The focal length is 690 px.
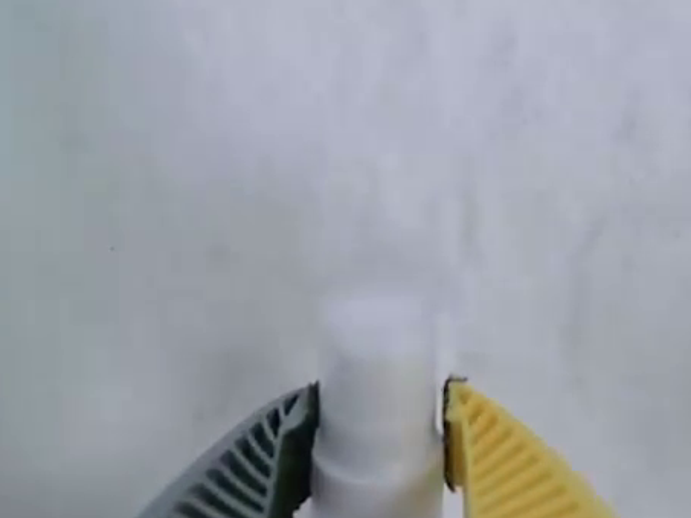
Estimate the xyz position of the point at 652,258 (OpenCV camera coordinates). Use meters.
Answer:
(0.066, 0.000, 0.145)

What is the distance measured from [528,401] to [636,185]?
0.05 meters

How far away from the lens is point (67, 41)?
0.558 feet

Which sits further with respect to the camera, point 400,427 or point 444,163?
point 444,163

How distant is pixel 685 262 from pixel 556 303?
0.03m

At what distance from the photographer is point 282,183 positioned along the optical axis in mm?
160

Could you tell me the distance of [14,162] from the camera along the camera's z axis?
0.563 ft

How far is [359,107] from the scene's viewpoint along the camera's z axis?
0.517 ft

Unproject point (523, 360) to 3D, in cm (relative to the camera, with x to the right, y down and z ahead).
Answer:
(4.0, 2.2, 14.9)

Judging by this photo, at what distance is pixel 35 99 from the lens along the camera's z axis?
0.562ft

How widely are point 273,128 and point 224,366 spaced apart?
56 millimetres

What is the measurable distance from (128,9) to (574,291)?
0.394 ft

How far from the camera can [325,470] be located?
11.7 cm

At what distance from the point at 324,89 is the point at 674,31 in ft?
0.25

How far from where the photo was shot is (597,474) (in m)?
0.14

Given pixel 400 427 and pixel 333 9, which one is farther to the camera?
pixel 333 9

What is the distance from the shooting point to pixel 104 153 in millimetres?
168

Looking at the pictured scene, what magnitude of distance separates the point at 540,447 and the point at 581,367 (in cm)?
4.7

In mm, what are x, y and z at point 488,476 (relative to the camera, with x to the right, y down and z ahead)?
(22, 33, 103)

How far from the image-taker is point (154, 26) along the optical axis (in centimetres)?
16.6
